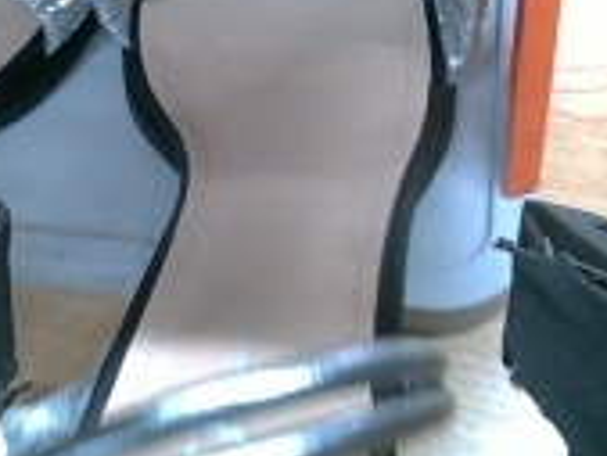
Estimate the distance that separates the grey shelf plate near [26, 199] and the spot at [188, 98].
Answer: 2.0 in
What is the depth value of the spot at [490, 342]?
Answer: 7.0 in
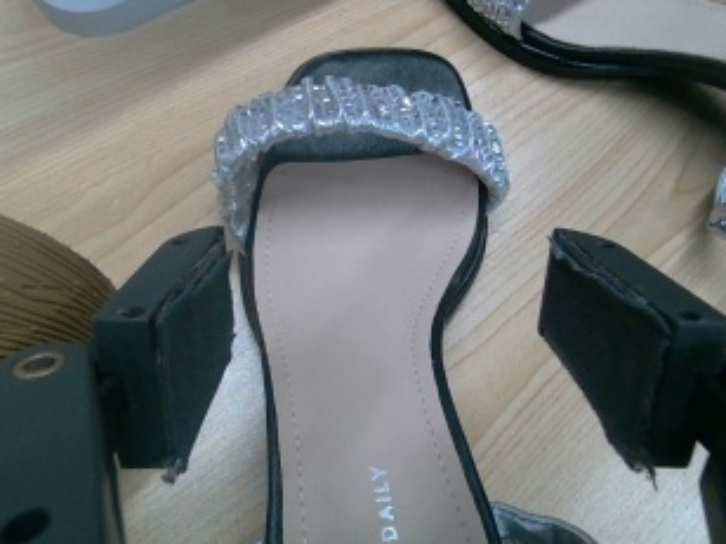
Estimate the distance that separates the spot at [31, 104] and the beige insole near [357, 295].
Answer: 5.9 in
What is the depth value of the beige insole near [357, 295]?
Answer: 6.1 in
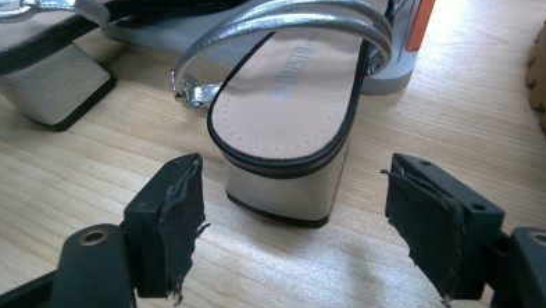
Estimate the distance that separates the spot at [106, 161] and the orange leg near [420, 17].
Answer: 7.7 in
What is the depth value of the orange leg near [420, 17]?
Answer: 6.9 in
